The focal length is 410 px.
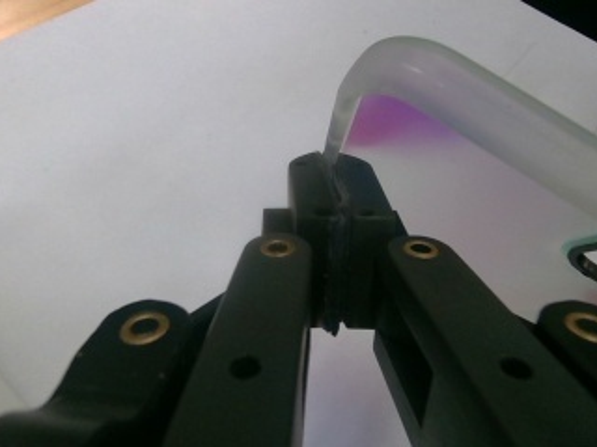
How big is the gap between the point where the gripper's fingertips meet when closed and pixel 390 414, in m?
0.158

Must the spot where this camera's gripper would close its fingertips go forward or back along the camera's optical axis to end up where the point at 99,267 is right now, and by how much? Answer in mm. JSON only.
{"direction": "forward", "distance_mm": 122}

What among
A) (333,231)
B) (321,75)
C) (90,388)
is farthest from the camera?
(321,75)

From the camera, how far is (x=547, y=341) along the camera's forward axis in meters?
0.063

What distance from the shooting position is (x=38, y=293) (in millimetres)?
217

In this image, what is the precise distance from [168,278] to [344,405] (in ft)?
0.394

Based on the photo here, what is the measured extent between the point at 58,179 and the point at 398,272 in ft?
0.813

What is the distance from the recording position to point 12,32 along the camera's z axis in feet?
1.093

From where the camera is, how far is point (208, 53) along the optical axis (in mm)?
330

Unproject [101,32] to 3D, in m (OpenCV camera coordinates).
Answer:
(-0.158, -0.154, 0.323)

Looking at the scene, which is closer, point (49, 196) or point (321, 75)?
point (49, 196)

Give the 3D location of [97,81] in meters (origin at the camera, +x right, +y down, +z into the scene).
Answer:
(-0.148, -0.105, 0.298)

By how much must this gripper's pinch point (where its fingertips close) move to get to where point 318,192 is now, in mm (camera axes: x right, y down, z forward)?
(0, -3, -6)

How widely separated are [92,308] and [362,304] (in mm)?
180

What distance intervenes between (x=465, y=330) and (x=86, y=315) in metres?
0.210

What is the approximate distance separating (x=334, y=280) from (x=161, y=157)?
0.704 feet

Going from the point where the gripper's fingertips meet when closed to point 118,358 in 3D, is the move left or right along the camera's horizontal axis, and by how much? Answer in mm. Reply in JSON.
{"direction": "left", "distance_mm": 31}

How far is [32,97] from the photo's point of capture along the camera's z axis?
28.1cm

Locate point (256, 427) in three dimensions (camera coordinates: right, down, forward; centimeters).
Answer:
(-0.5, 2.4, 4.7)

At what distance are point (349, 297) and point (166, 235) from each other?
0.588 feet

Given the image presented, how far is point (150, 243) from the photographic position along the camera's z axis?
0.242 m

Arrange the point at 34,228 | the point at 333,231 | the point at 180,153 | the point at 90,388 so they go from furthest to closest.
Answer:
1. the point at 180,153
2. the point at 34,228
3. the point at 333,231
4. the point at 90,388

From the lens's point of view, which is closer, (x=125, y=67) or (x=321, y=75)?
(x=125, y=67)

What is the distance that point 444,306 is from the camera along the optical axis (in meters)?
0.065

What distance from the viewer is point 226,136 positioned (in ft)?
0.956

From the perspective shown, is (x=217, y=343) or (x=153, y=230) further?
(x=153, y=230)

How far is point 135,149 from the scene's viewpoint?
0.273 m
